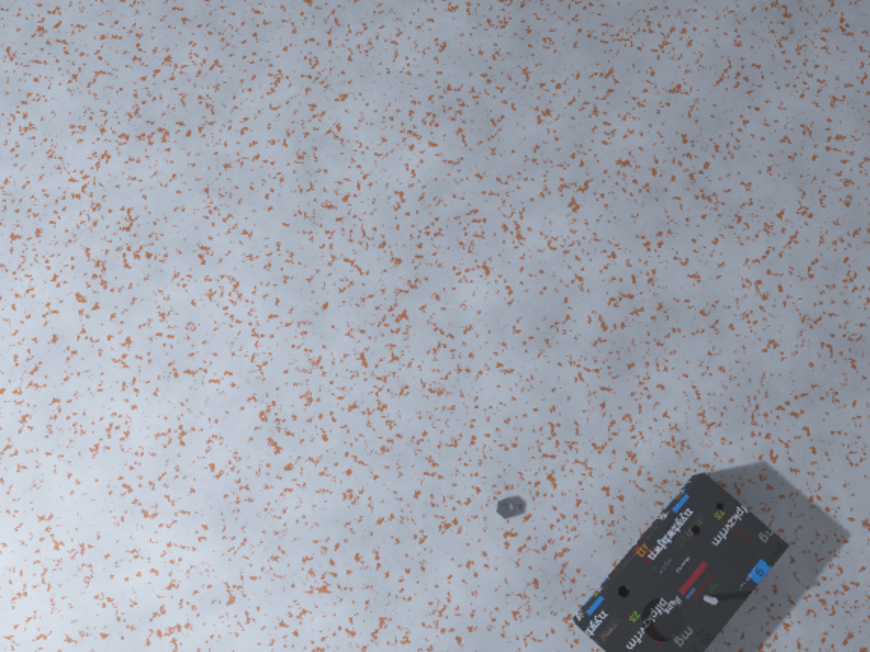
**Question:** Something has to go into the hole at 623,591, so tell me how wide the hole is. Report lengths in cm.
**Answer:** 0.7 cm

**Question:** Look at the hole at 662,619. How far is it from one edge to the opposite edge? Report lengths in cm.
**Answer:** 2.7 cm

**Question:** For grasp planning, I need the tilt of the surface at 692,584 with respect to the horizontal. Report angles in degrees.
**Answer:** 0°

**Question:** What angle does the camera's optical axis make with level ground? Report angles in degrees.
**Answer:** 75°

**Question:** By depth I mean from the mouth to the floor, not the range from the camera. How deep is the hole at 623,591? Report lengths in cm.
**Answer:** 1.5 cm

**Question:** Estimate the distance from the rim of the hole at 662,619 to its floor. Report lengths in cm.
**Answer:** 0.7 cm

